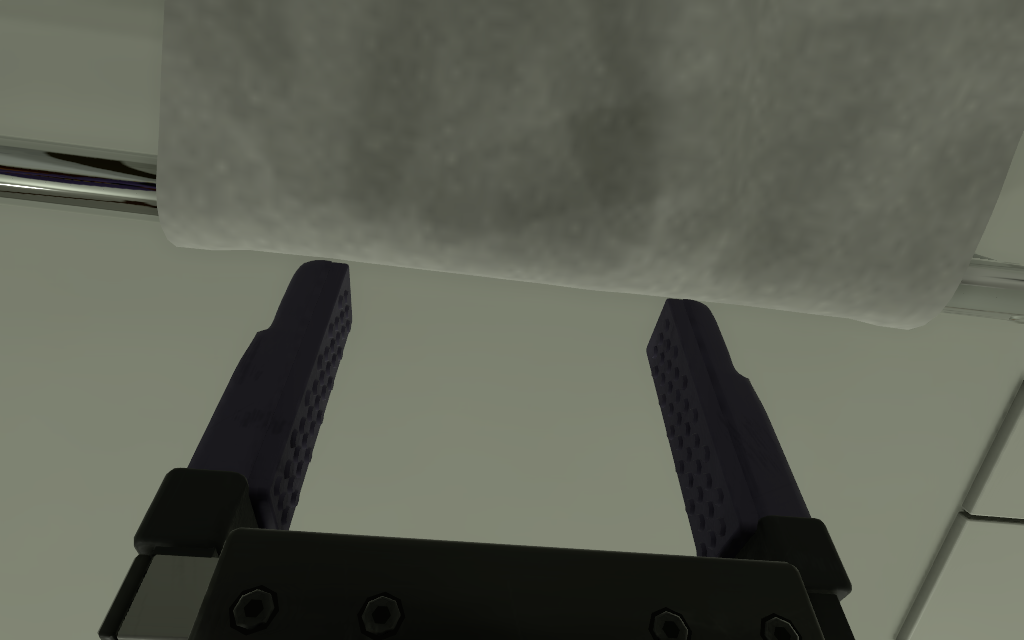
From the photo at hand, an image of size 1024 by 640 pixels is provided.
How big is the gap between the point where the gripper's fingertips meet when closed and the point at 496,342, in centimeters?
11.7

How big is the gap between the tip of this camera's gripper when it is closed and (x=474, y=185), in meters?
0.035

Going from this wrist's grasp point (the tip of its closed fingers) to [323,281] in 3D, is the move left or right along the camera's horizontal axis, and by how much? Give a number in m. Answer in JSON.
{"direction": "left", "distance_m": 0.036}

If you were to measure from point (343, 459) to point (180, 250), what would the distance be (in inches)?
4.40

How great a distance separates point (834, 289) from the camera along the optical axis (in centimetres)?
15.9

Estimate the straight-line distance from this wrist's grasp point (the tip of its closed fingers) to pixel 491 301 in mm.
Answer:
110

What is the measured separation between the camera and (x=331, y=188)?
14.1 centimetres

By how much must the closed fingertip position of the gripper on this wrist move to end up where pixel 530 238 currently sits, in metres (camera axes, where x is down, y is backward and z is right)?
(-0.019, -0.019, 0.006)

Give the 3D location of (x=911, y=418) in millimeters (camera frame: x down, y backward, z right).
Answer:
(46, -270, 187)

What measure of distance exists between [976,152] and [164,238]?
26.5 cm

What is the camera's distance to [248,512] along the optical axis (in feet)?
0.267

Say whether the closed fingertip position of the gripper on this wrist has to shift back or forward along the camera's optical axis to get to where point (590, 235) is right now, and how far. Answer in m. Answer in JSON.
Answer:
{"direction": "forward", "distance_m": 0.019}

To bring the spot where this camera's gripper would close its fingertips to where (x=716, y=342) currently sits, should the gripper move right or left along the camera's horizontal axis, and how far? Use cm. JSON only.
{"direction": "right", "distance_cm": 4.3}

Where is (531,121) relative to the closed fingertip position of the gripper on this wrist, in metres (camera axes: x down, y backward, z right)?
(-0.046, -0.010, 0.006)

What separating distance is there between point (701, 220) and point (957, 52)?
6.9 cm

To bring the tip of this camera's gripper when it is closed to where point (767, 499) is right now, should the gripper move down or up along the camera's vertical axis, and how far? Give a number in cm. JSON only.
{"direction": "down", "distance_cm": 3.1}

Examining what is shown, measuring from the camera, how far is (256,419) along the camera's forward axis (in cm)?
8.8

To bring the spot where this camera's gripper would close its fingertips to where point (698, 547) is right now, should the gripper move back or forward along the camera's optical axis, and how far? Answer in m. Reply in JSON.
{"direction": "back", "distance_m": 0.031}

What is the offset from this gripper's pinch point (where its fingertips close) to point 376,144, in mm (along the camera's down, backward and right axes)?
(-40, -10, -32)

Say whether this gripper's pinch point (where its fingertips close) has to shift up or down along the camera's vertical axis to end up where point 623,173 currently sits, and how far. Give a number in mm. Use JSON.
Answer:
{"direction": "up", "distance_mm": 34}
